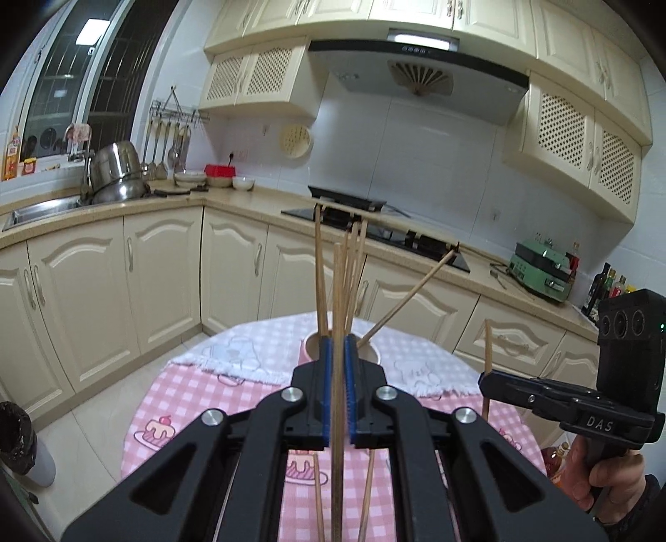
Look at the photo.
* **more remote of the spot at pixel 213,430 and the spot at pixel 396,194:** the spot at pixel 396,194
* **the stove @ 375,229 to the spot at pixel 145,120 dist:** 147.2cm
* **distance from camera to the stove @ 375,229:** 96.5cm
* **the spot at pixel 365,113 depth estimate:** 122.1cm
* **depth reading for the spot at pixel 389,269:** 83.8cm
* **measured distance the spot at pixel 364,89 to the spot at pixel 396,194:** 65.0cm
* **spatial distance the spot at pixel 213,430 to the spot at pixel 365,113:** 153.0cm
